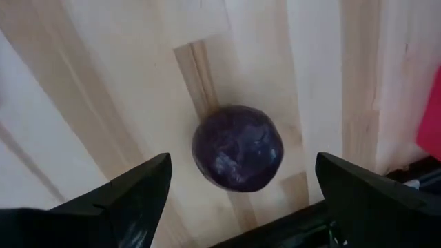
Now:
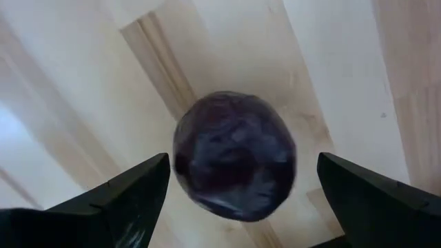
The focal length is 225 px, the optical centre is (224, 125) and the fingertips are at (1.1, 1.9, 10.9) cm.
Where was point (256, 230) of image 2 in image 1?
[240, 210]
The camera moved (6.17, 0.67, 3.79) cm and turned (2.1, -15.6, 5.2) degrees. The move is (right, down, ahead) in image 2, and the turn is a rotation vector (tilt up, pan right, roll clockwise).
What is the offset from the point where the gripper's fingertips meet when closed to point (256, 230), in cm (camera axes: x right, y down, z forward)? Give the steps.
Match in image 1: (240, 210)
Lens distortion: small
Without the rotation = (240, 210) rotated by (-2.1, 15.6, -5.2) degrees = (314, 221)
Disparity in x = 314 − 256 = 58 px
Pixels from centre = 314 − 224 = 90 px
Depth = (focal length × move right − pixels from centre × move ahead) ÷ disparity = (225 × 6.17 − 90 × 3.79) ÷ 58 = (1388.25 − 341.1) ÷ 58 = 1047.15 ÷ 58 = 18.1 cm
Right of the camera = (x − centre x) × depth ÷ focal length = (256 − 224) × 18.1 ÷ 225 = 2.6 cm
Down from the camera = (y − centre y) × depth ÷ focal length = (230 − 125) × 18.1 ÷ 225 = 8.4 cm
From the fingertips = (right, down, depth) − fingertips = (2.6, 8.4, 18.1) − (1.1, 1.9, 10.9) = (1.5, 6.5, 7.2) cm
Between the fingers? no
